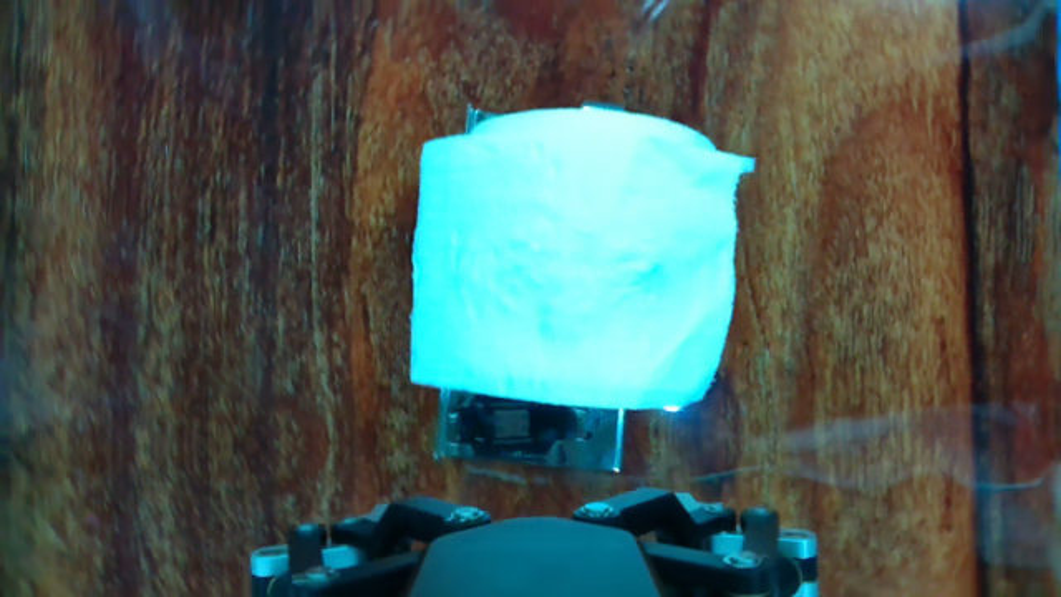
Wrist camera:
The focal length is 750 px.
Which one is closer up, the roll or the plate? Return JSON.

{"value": "roll"}

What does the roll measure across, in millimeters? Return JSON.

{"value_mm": 140}

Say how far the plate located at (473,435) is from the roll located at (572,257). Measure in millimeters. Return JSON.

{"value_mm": 141}

